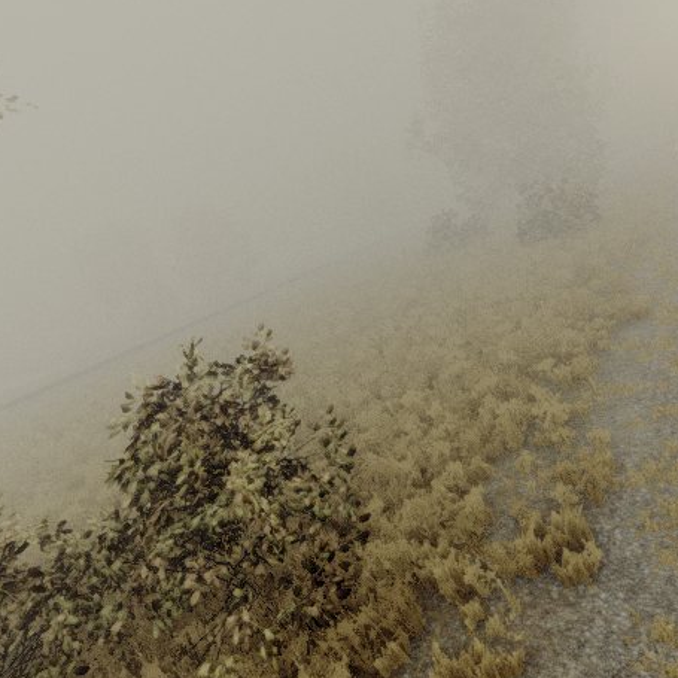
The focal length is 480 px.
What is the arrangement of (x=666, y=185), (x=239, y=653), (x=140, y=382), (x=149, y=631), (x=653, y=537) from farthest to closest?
1. (x=666, y=185)
2. (x=140, y=382)
3. (x=149, y=631)
4. (x=239, y=653)
5. (x=653, y=537)

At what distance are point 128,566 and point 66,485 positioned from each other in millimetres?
8879

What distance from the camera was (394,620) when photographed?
5.75m

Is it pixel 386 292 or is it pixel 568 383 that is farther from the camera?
pixel 386 292

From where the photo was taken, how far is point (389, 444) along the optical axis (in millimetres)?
10075

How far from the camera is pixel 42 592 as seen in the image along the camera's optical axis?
18.4 ft

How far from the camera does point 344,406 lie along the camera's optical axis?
13247 mm

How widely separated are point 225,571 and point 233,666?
1342 mm

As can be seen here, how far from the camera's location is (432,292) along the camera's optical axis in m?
20.9

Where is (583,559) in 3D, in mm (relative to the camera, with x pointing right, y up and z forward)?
(2733, -2435, 5476)

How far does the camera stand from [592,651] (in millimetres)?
4773

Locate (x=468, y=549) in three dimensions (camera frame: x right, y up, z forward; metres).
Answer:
(1.67, -2.66, 6.30)

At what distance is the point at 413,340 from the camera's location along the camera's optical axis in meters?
15.9

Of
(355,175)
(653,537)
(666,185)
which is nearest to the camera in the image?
(653,537)

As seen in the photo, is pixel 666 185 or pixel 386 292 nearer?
pixel 386 292

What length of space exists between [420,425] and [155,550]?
20.0 feet

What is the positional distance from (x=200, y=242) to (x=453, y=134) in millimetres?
32992

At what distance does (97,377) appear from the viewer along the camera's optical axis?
31264mm

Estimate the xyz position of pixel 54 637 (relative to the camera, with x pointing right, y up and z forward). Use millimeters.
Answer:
(-3335, -3466, 5970)

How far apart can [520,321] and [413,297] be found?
26.4 feet

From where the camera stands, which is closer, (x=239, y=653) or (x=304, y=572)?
(x=239, y=653)
